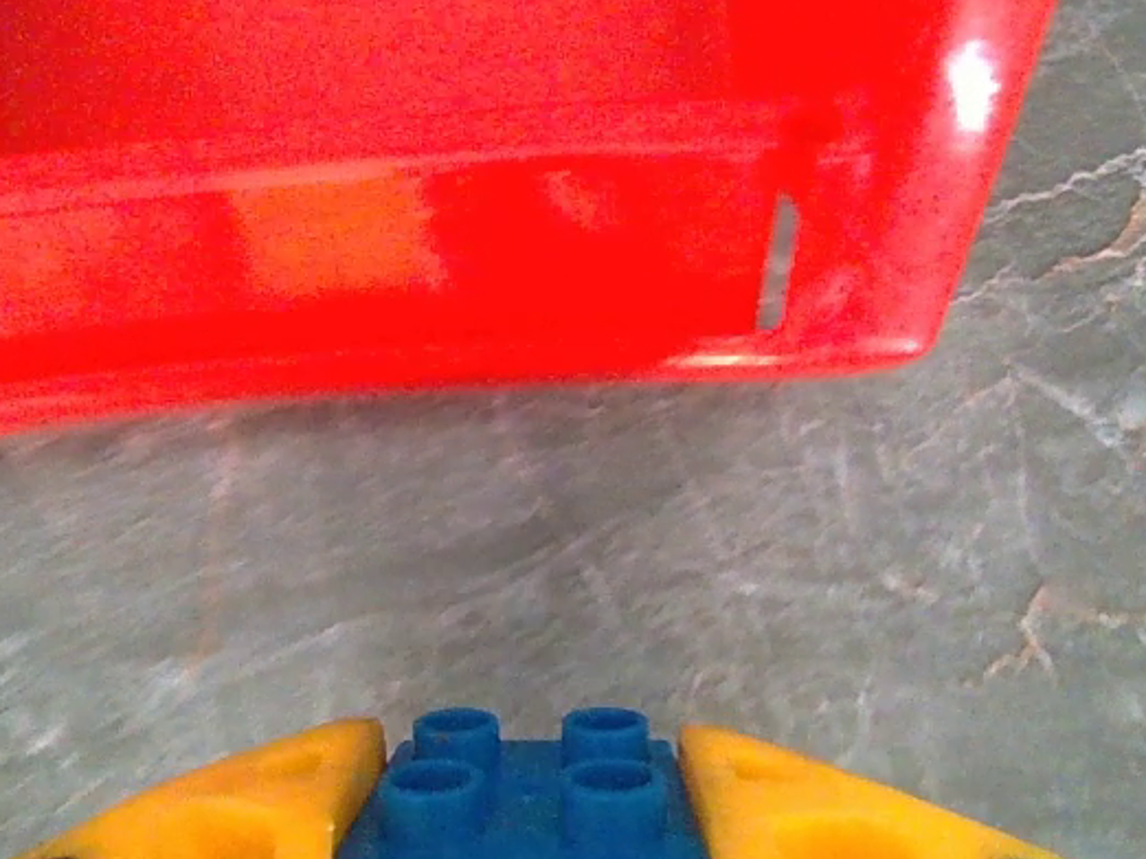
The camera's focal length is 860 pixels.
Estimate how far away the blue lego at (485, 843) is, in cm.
6.7
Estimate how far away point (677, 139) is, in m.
0.07
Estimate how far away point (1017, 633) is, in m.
0.11
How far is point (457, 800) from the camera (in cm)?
6.9
